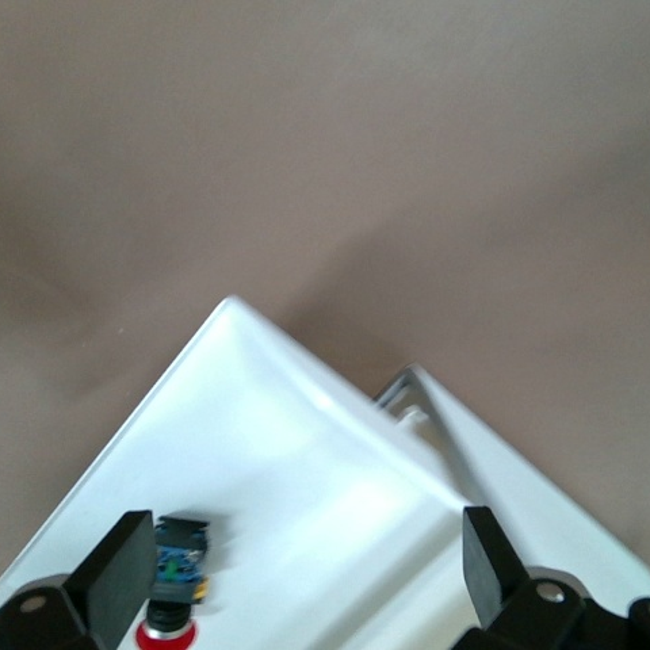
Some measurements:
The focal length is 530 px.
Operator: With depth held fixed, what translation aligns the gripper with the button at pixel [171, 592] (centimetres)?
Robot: 9.5 cm left / 12.5 cm down
